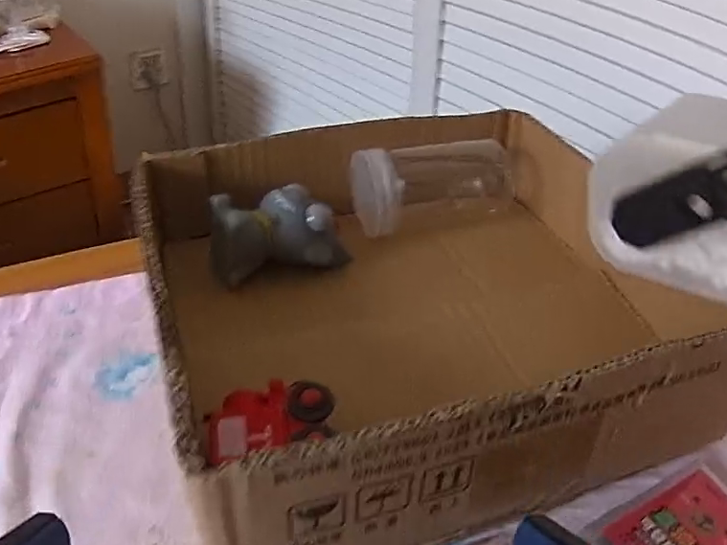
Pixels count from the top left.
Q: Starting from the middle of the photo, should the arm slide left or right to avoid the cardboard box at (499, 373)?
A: Left
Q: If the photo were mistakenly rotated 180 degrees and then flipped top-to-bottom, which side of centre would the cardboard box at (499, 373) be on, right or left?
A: Left
